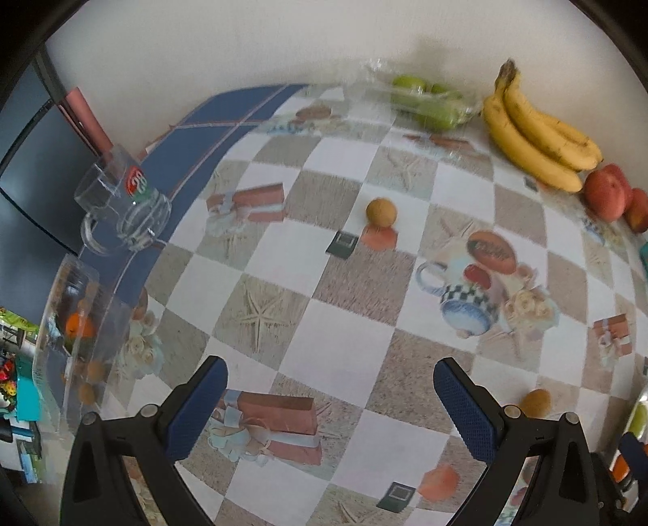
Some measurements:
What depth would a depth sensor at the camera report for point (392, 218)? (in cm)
18.8 cm
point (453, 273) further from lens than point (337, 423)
yes
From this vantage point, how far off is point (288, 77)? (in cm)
34.6 cm
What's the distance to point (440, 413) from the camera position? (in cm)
14.1 cm
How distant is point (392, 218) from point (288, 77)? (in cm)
39.7 cm
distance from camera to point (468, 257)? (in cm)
18.2 cm
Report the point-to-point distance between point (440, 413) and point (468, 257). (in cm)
12.4 cm
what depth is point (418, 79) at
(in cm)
25.6 cm
